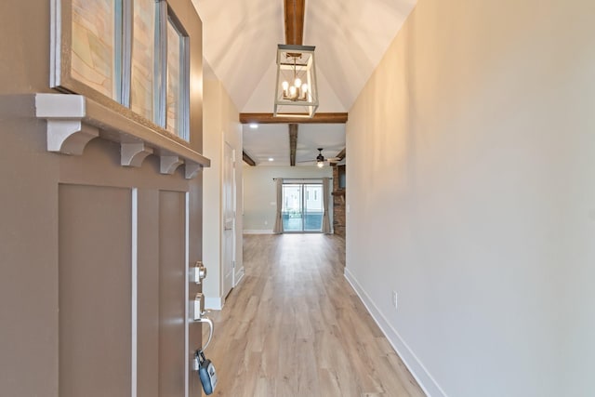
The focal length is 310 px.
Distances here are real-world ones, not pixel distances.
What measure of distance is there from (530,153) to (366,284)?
2.78 m

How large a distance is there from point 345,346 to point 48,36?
9.04 ft

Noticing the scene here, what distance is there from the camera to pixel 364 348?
103 inches

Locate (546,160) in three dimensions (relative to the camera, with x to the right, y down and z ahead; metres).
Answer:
(0.85, -0.13, 1.06)

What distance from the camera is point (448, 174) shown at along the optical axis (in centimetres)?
174

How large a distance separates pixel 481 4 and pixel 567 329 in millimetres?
1377

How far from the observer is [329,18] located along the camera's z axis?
310cm

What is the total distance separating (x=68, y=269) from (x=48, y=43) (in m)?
0.36

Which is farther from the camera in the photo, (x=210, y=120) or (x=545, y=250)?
(x=210, y=120)

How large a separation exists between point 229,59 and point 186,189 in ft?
8.50

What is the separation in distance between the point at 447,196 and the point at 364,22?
1.81 metres

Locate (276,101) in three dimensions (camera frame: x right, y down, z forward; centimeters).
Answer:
(-17, -80, 258)

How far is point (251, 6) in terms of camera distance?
110 inches

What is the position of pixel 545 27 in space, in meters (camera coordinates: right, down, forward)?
(0.85, -0.59, 1.07)

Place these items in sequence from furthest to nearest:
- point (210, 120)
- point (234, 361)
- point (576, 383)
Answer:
1. point (210, 120)
2. point (234, 361)
3. point (576, 383)

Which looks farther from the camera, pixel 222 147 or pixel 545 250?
pixel 222 147

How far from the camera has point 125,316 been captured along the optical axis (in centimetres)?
71

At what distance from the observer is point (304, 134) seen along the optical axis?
6.96 metres

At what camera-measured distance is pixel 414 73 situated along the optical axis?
2.21 m

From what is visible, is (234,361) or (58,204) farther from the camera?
(234,361)

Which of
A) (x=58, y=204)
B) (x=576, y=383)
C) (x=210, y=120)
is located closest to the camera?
(x=58, y=204)

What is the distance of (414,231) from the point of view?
2.22m

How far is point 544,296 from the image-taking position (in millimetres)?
1071
